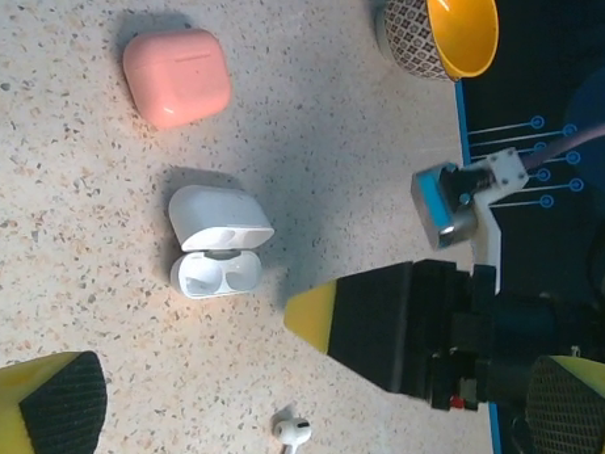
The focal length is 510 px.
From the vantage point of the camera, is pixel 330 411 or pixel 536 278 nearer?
pixel 330 411

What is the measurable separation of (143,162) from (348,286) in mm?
114

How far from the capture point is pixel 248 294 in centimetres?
29.9

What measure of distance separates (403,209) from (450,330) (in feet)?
0.921

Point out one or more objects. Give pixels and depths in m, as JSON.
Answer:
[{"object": "pink case", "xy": [177, 76], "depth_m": 0.234}]

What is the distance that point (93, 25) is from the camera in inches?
8.75

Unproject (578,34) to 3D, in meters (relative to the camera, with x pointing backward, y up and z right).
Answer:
(-0.658, 0.256, 0.368)

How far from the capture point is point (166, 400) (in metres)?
0.244

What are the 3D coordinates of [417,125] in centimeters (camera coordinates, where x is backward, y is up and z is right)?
(-55.3, 11.2, 12.7)

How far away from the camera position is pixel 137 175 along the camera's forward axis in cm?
23.8

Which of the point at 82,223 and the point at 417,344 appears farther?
the point at 417,344

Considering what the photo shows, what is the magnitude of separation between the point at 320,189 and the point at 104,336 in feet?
0.647

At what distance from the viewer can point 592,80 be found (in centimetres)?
65.3

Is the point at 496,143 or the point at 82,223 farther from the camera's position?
the point at 496,143

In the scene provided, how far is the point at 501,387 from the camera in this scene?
24.6 centimetres

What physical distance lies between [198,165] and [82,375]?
0.192 meters

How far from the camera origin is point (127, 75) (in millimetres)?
229

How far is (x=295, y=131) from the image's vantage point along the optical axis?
0.351 meters
